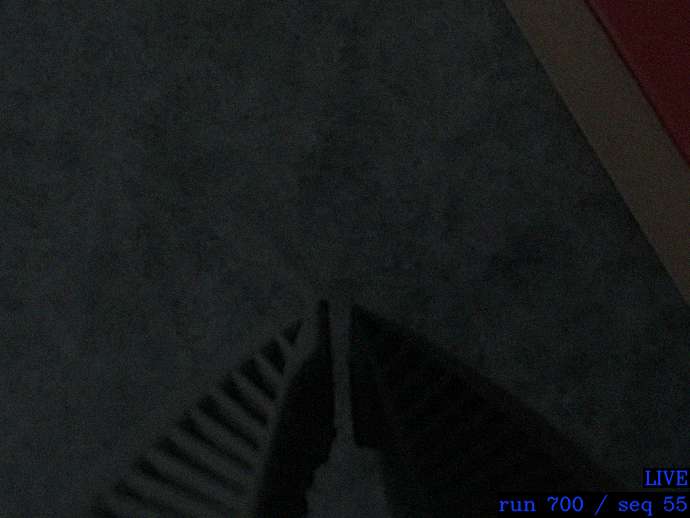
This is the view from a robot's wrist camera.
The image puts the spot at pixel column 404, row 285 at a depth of 15.4 cm.
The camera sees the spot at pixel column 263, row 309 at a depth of 15.8 cm.
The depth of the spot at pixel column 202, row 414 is 10.4 cm.
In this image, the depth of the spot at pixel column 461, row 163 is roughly 15.5 cm.
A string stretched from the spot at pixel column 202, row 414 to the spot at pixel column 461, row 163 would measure 7.2 cm.
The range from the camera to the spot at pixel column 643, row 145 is 14.2 cm.
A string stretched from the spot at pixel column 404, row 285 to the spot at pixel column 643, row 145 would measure 4.7 cm.
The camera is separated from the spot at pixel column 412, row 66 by 16.0 cm.
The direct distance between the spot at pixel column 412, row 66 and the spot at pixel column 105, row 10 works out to 6.0 cm.
